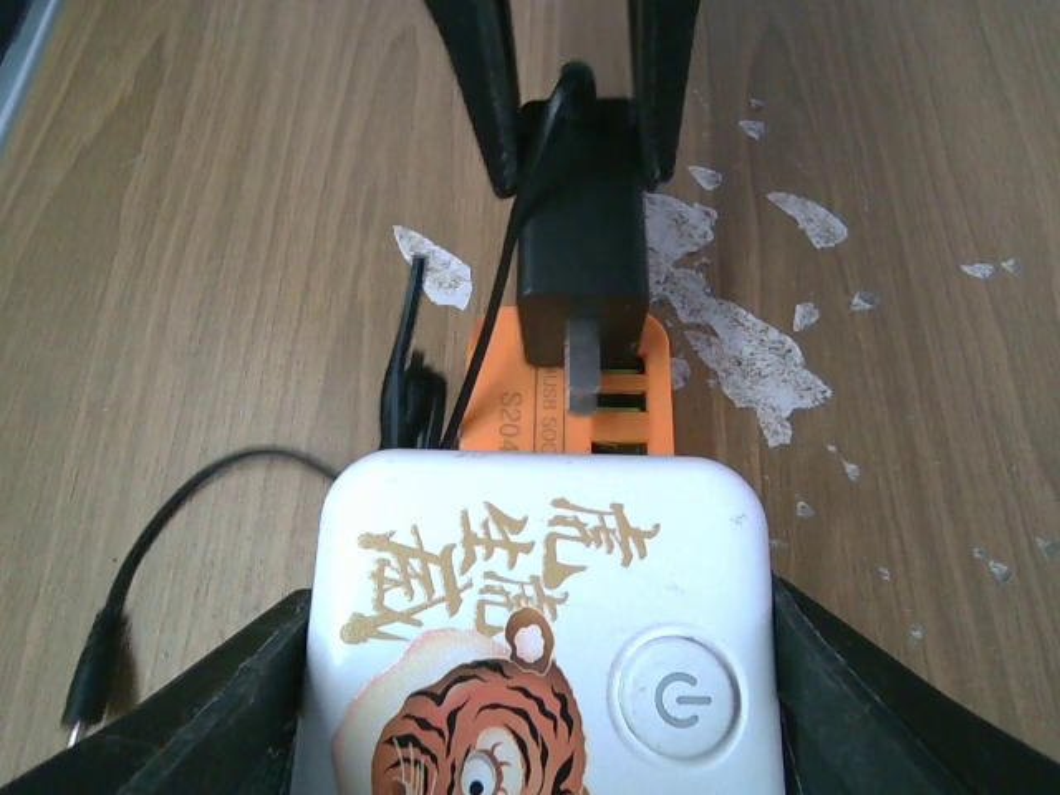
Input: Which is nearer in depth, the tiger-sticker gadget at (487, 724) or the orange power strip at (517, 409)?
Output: tiger-sticker gadget
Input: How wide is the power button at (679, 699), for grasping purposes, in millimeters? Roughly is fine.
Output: 13
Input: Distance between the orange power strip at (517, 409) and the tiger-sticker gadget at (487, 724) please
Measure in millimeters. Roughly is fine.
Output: 85
